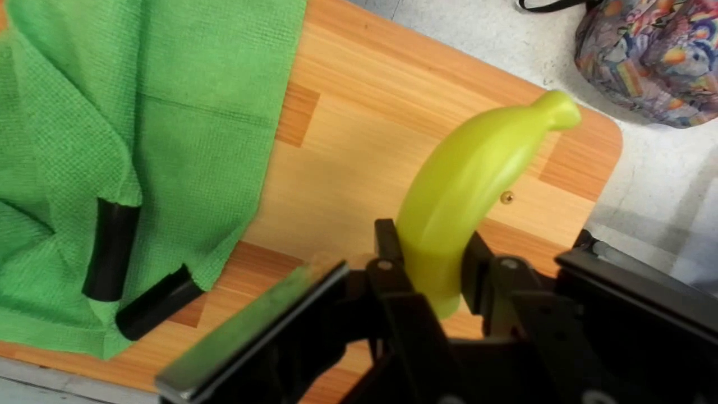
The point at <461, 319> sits 25.0 cm from the camera.
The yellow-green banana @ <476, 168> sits 13.7 cm from the camera.
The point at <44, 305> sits 20.0 cm from the camera.
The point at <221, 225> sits 22.6 cm from the camera.
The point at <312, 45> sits 20.7 cm from the camera.
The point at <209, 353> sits 8.8 cm from the camera.
